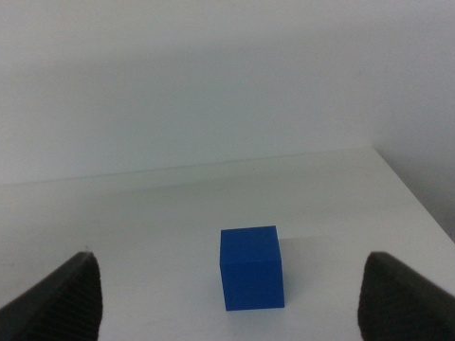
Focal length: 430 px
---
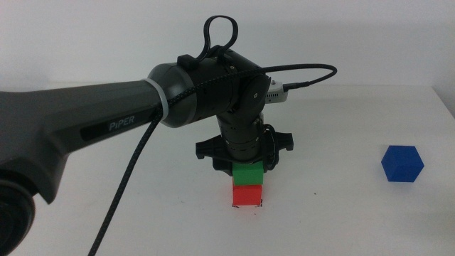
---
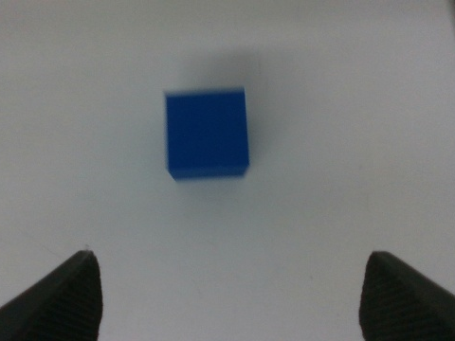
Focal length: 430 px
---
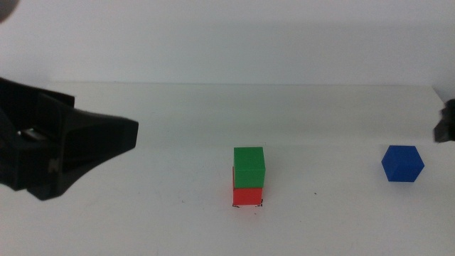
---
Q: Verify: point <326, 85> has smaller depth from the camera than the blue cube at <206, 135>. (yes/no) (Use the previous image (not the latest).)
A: no
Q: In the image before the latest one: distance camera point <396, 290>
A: 100mm
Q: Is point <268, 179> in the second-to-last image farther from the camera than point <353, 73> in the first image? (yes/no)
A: no
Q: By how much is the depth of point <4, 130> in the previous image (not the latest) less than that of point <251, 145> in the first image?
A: 365mm
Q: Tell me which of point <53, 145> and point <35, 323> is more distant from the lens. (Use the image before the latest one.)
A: point <53, 145>
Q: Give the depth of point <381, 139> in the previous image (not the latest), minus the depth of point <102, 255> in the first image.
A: -156mm
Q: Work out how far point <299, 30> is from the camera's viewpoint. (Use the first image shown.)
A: 591mm
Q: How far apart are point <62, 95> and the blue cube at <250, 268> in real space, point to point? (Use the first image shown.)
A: 424mm
